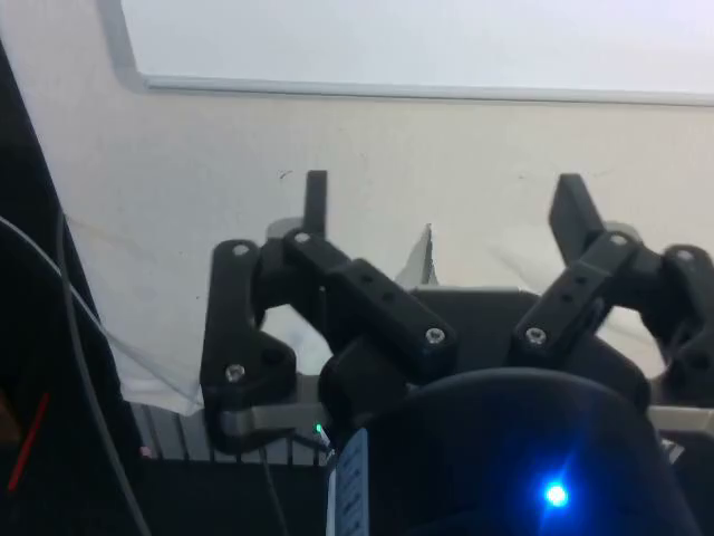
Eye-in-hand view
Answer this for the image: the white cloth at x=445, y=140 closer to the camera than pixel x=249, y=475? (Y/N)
Y
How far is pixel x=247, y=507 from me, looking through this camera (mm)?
about 1165 millimetres
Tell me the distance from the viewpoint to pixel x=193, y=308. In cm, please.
about 79.7 centimetres
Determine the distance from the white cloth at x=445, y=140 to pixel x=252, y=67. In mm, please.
about 179 millimetres
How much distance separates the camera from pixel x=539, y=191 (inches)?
about 25.5 inches
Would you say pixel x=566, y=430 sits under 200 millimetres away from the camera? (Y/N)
Y
